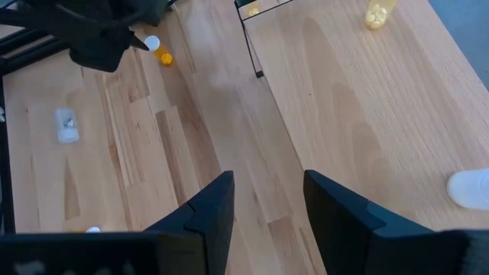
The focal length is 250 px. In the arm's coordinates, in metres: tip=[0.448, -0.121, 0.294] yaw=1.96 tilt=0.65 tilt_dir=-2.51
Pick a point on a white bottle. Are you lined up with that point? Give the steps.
White bottle: at (467, 186)
Going straight down, the gripper lands at: (289, 197)
Offset right in the image ≈ 0.151 m
Offset up in the image ≈ 0.004 m
Image right, in the arm's axes = (cos(yaw), sin(yaw)) = (cos(1.96), sin(1.96)) = (-0.379, 0.925)
Image up, in the arm's axes = (-sin(yaw), cos(yaw)) = (-0.925, -0.379)
Move = offset right · image right + offset up · image up = 0.151 · (-0.379, 0.925) + 0.004 · (-0.925, -0.379) = (-0.061, 0.138) m
Goal = tip + move = (0.448, -0.121) + (-0.061, 0.138) = (0.387, 0.017) m
Length of the move = √((-0.061)² + 0.138²) = 0.151 m
Lined up (within 0.02 m)? 0.151 ≥ 0.02, so no
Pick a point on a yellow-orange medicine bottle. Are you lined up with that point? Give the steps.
Yellow-orange medicine bottle: at (151, 41)
Going straight down, the gripper lands at: (289, 197)
Offset right in the image ≈ -0.215 m
Offset up in the image ≈ 0.250 m
Image right, in the arm's axes = (cos(yaw), sin(yaw)) = (cos(1.96), sin(1.96)) = (-0.379, 0.925)
Image up, in the arm's axes = (-sin(yaw), cos(yaw)) = (-0.925, -0.379)
Move = offset right · image right + offset up · image up = -0.215 · (-0.379, 0.925) + 0.250 · (-0.925, -0.379) = (-0.150, -0.294) m
Goal = tip + move = (0.448, -0.121) + (-0.150, -0.294) = (0.298, -0.415) m
Length of the move = √((-0.150)² + (-0.294)²) = 0.330 m
Lined up (within 0.02 m)? 0.330 ≥ 0.02, so no
